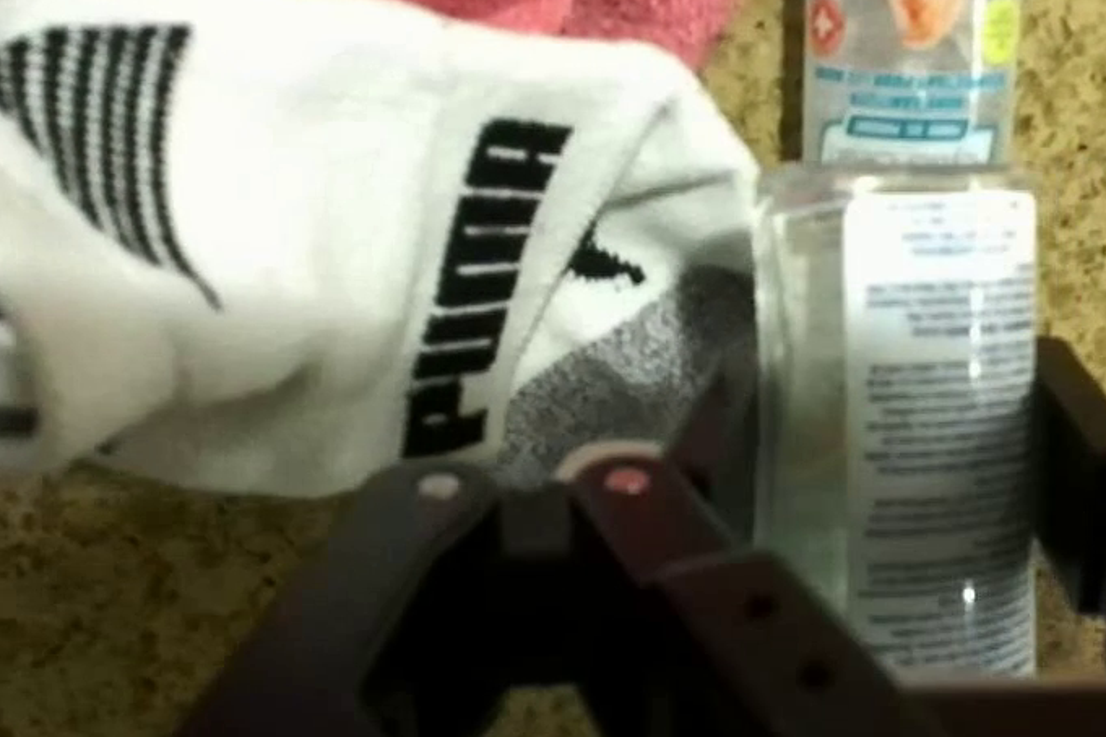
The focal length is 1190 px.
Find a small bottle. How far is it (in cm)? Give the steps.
Location: (894, 247)
Edge pixels: (760, 421), (1030, 421)
Apparent span = 1030 − 760 = 270 px
True span ≈ 3.4 cm
Depth = focal length × true span ÷ apparent span = 1190 × 3.4 ÷ 270 = 15.0 cm
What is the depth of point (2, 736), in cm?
24.2
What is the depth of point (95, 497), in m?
0.228
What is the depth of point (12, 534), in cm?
22.9
